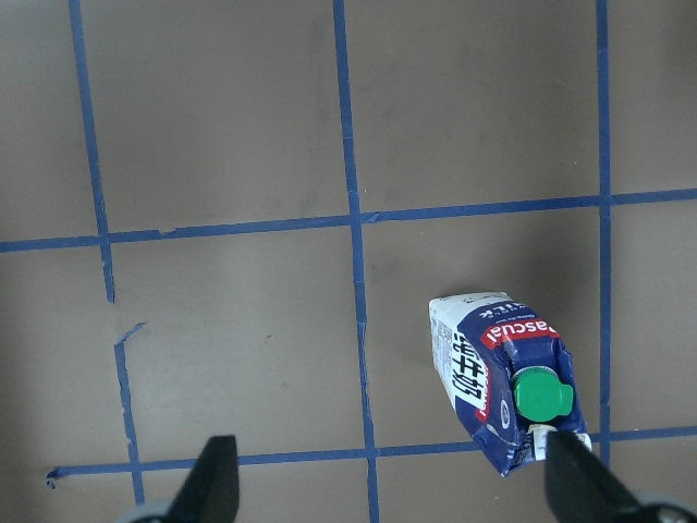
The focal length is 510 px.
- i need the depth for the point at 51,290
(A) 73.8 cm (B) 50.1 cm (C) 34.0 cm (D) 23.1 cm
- (B) 50.1 cm
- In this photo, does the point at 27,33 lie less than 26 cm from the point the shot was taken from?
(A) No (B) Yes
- (A) No
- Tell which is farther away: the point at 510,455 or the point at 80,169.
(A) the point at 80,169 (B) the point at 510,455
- (A) the point at 80,169
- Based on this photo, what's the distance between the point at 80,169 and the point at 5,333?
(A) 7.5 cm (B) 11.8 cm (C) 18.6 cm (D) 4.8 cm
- (C) 18.6 cm
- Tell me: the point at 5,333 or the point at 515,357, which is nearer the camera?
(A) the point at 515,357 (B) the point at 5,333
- (A) the point at 515,357
